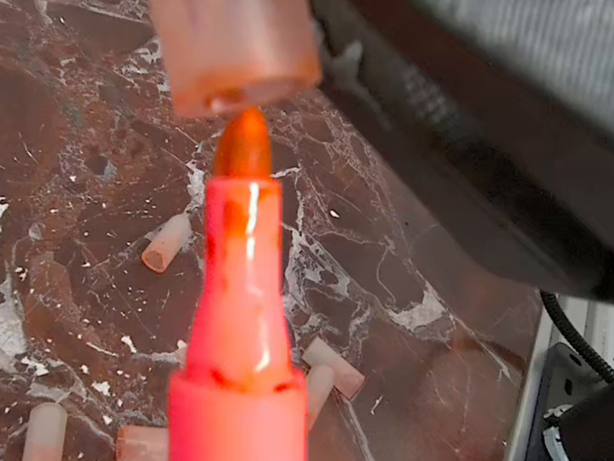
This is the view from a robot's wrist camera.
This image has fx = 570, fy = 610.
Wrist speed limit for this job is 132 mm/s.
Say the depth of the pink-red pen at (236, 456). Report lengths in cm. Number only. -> 5.4
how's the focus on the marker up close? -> A bit soft and blurry
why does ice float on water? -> Ice is less dense than liquid water because its molecules lock into a more open structure when it freezes.
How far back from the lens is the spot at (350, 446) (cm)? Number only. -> 31.6
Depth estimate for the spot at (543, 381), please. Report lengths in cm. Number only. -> 44.2
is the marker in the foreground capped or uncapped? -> Uncapped, tip exposed
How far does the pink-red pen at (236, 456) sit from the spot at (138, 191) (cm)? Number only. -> 32.0
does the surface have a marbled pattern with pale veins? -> Yes, it's a dark brownish surface with pale veins running through it.
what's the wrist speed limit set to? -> The wrist speed limit is 132 mm/s.
